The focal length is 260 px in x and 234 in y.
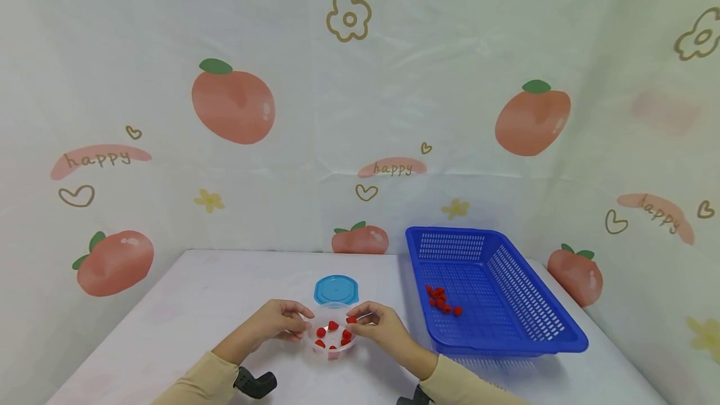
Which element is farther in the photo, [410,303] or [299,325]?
[410,303]

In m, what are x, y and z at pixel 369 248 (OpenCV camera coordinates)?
(0.016, 0.143, 0.730)

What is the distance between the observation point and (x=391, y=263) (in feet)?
2.338

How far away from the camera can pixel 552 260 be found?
717 mm

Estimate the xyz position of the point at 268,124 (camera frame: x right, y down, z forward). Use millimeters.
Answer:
(-194, -177, 536)

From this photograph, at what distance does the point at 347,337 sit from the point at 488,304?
1.093 ft

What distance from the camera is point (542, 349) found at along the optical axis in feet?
1.371

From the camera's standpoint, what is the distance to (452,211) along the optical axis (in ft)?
2.227

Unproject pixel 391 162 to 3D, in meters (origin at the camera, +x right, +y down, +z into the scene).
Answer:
(0.064, -0.099, 0.592)

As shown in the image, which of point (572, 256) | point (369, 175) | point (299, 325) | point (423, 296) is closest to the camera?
point (299, 325)

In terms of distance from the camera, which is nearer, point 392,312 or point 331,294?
point 392,312

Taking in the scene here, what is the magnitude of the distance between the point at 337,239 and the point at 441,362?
41.1 cm

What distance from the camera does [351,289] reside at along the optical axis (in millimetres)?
622

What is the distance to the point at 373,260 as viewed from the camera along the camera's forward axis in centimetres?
71.7

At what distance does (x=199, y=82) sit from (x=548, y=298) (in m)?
0.802

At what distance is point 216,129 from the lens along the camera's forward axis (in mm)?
536

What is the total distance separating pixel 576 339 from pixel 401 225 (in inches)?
15.98

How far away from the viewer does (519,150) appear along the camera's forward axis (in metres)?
0.584

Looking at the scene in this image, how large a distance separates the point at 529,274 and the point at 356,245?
0.409 m

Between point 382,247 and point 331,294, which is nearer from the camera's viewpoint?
point 331,294

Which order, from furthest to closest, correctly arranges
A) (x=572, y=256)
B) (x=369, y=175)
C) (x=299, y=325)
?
1. (x=572, y=256)
2. (x=369, y=175)
3. (x=299, y=325)

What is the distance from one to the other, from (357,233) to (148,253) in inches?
20.62

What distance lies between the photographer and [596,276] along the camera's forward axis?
590mm
